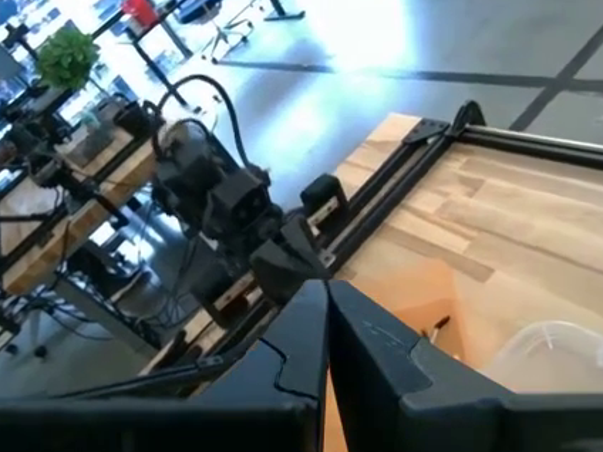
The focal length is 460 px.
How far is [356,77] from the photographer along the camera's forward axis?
10.118 feet

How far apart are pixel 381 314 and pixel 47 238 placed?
166.6 centimetres

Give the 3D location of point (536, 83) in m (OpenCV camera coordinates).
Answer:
(1.061, -0.645, 2.098)

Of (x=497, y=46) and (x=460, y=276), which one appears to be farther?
(x=497, y=46)

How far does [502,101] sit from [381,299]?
1.857 meters

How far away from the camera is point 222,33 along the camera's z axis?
4.907m

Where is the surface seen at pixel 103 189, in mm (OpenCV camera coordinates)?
(-658, -121, 1513)

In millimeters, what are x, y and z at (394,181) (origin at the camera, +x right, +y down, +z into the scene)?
(152, -74, 761)

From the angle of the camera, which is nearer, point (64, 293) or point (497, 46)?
point (64, 293)

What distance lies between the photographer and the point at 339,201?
20.86 inches

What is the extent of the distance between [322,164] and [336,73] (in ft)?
3.351

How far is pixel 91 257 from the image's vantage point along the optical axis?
8.813 feet

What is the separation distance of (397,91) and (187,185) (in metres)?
2.433

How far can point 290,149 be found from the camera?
2.905 m

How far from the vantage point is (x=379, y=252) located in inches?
27.32

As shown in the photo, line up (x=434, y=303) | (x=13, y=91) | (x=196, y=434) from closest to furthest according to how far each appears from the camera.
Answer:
(x=196, y=434) → (x=434, y=303) → (x=13, y=91)

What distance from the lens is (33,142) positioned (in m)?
1.477

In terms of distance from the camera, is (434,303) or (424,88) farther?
(424,88)

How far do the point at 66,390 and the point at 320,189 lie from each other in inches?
95.74

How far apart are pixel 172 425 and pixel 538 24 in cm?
285.9

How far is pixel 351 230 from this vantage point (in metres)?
0.733

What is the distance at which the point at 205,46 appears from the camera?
487.0 centimetres

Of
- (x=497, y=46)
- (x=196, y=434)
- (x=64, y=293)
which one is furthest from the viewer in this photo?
(x=497, y=46)
